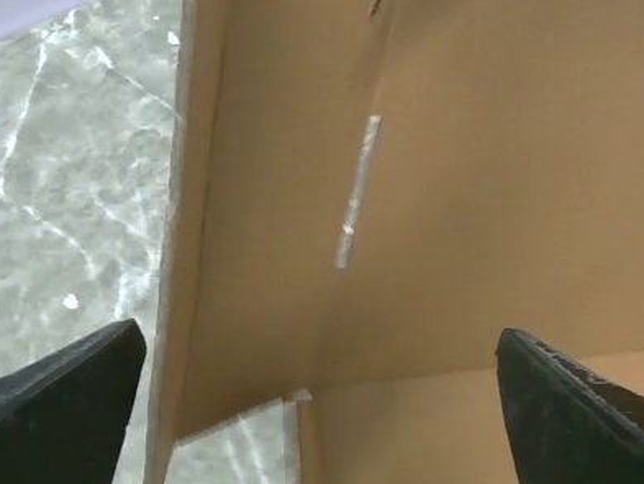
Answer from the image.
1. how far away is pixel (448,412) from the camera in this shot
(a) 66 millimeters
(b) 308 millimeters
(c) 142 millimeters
b
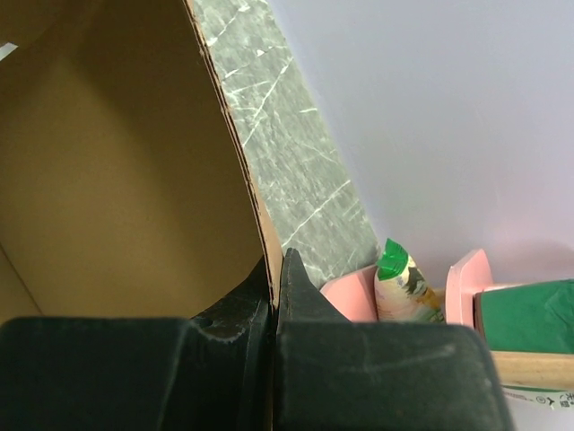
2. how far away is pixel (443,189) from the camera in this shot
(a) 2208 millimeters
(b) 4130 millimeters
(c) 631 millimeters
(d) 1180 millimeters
c
